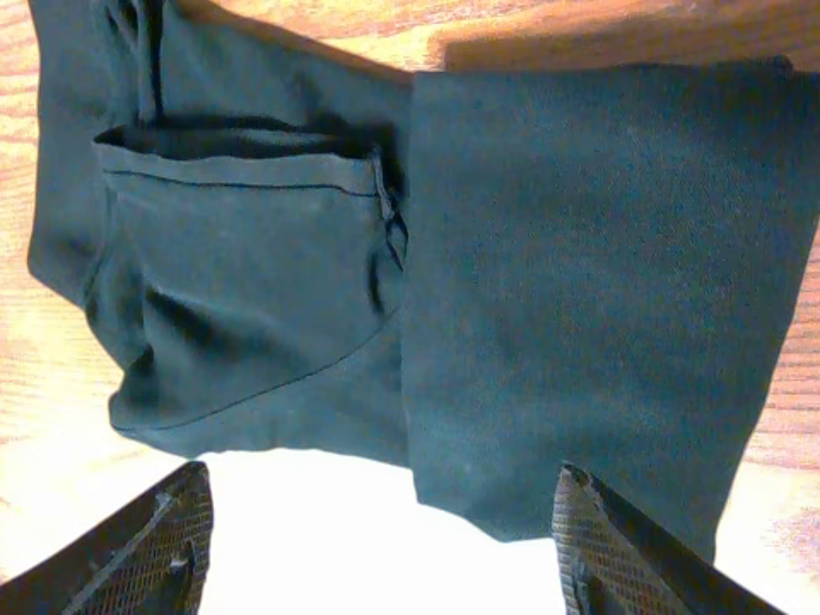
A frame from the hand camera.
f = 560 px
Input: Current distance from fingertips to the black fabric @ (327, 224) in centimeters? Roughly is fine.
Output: About 15 cm from the black fabric @ (327, 224).
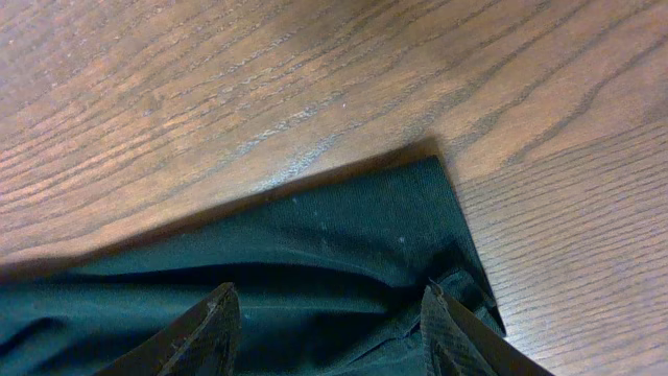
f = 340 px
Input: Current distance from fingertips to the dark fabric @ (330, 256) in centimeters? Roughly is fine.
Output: About 10 cm from the dark fabric @ (330, 256).
